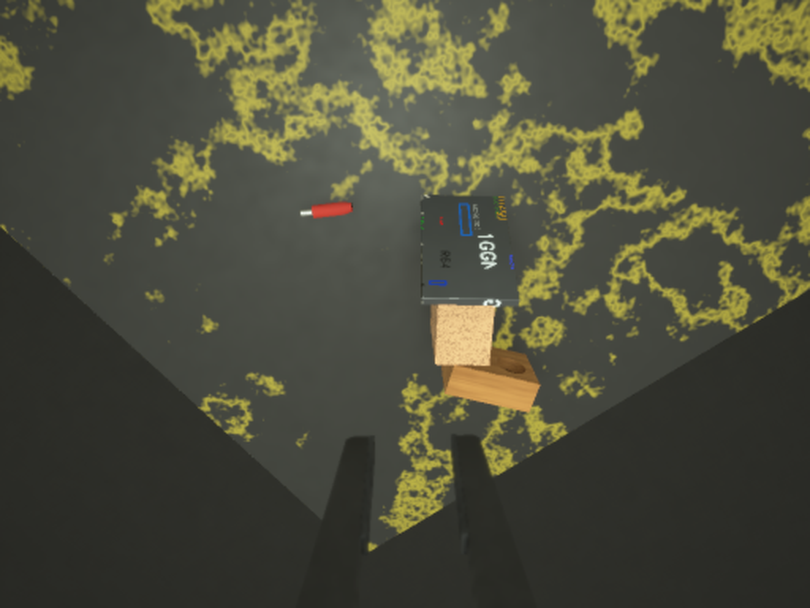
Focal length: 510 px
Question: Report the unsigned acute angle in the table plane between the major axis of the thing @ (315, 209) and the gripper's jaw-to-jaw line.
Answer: 6 degrees.

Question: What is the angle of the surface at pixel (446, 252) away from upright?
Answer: 31 degrees.

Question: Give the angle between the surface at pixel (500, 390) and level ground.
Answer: 0 degrees.

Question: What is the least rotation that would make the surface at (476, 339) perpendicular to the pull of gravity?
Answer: 0 degrees.

